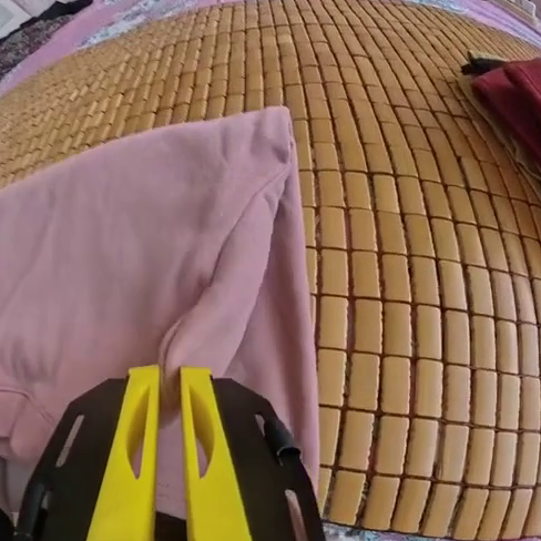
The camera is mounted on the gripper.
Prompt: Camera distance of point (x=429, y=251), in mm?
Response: About 279 millimeters

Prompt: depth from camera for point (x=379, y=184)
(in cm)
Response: About 31.6 centimeters

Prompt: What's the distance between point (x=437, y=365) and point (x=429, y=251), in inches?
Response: About 3.9 inches

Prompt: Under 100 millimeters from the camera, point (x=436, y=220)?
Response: No

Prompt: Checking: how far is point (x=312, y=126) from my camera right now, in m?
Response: About 0.362 meters

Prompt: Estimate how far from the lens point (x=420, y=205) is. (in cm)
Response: About 30.2 centimeters

